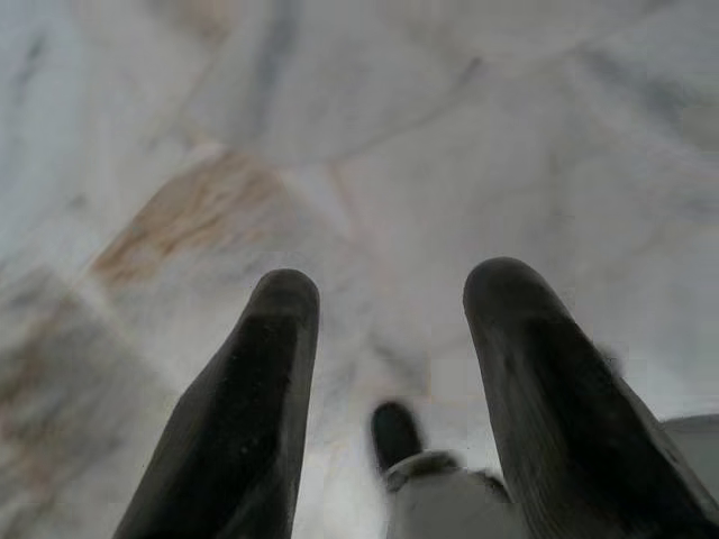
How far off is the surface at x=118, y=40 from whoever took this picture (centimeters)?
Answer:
78.4
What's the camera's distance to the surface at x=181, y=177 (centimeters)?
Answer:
66.5
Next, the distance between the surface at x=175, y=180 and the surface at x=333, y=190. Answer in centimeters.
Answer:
23.3
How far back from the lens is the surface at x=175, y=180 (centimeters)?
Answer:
66.5
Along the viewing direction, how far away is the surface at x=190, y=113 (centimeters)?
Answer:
68.9
